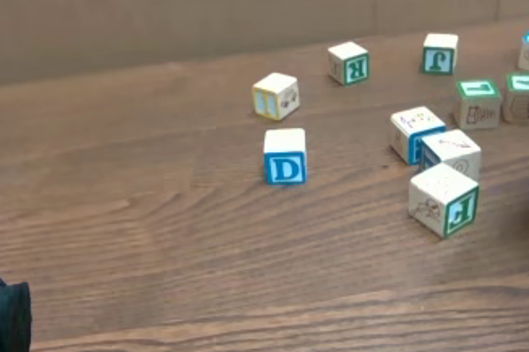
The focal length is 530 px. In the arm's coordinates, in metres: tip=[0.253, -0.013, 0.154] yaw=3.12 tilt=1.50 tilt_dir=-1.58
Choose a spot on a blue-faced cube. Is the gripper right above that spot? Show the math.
Blue-faced cube: pixel (284, 141)
Going straight down, the gripper lands: below the picture
Gap right in the picture ≈ -0.002 m
Gap up in the picture ≈ 0.261 m
Picture right, in the arm's axes = (cos(yaw), sin(yaw)) = (cos(3.12), sin(3.12)) = (-1.000, 0.022)
Picture up, in the arm's axes = (-sin(yaw), cos(yaw)) = (-0.022, -1.000)
Move = gap right * picture right + gap up * picture up = -0.002 * (-1.000, 0.022) + 0.261 * (-0.022, -1.000) = (-0.004, -0.261) m
Goal = tip + move = (0.253, -0.013) + (-0.004, -0.261) = (0.249, -0.274) m
Length of the move = sqrt((-0.004)^2 + (-0.261)^2) = 0.261 m
Lined up (within 0.02 m)? 0.261 >= 0.02, so no
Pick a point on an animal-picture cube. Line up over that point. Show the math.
Animal-picture cube: pixel (417, 122)
Going straight down, the gripper lands: below the picture
Gap right in the picture ≈ 0.098 m
Gap up in the picture ≈ 0.276 m
Picture right, in the arm's axes = (cos(yaw), sin(yaw)) = (cos(3.12), sin(3.12)) = (-1.000, 0.022)
Picture up, in the arm's axes = (-sin(yaw), cos(yaw)) = (-0.022, -1.000)
Move = gap right * picture right + gap up * picture up = 0.098 * (-1.000, 0.022) + 0.276 * (-0.022, -1.000) = (-0.104, -0.274) m
Goal = tip + move = (0.253, -0.013) + (-0.104, -0.274) = (0.149, -0.287) m
Length of the move = sqrt((-0.104)^2 + (-0.274)^2) = 0.293 m
Lined up to begin with (within 0.02 m)? 0.293 >= 0.02, so no
